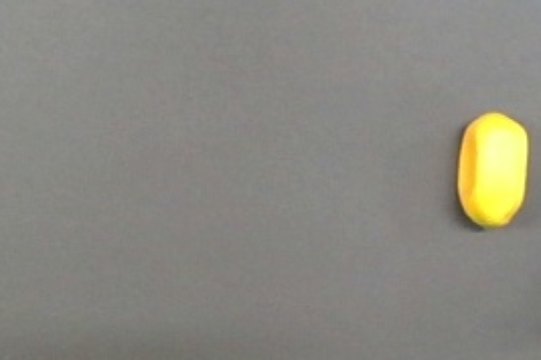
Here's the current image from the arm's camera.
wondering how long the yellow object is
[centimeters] 8.1
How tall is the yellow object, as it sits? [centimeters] 4.0
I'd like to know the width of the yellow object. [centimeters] 4.7
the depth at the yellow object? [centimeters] 55.8
